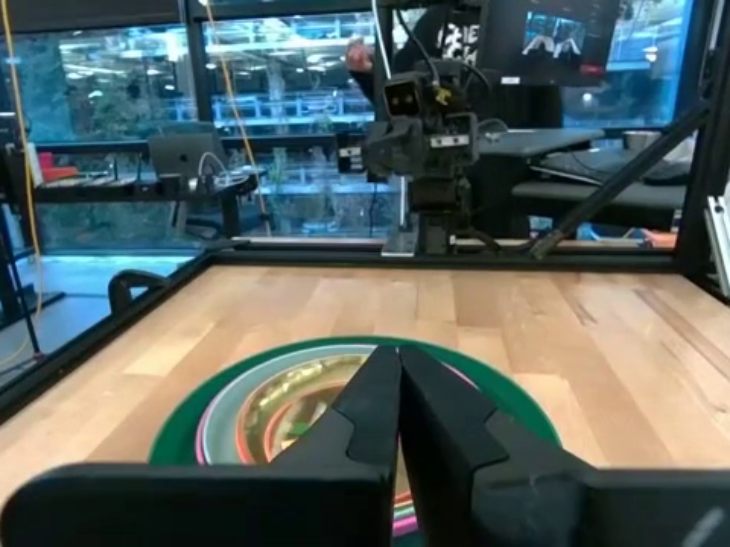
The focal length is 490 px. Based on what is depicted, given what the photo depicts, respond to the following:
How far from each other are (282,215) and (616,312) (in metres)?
2.635

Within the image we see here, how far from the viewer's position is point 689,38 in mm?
2584

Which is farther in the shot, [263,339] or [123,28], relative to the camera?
[123,28]

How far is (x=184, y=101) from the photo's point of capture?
9.322 ft

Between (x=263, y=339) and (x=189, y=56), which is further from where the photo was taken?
(x=189, y=56)

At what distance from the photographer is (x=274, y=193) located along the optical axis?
302.9 centimetres

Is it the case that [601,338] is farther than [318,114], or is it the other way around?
[318,114]

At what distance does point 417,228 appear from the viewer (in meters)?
0.860

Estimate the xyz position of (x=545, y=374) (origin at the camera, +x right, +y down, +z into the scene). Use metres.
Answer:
(0.170, 0.096, 0.468)

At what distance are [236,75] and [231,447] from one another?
2.894m

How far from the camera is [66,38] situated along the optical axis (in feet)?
9.082

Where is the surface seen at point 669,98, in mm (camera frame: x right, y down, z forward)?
(1652, -953, 2715)

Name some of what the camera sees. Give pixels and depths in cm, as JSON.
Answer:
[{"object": "plates", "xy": [300, 401], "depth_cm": 34.8}]

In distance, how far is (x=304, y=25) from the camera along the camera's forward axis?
8.927ft

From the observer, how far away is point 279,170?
2987 millimetres

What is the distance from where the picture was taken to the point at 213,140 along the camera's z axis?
1953 millimetres

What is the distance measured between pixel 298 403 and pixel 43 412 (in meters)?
0.242

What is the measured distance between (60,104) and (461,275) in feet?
10.128
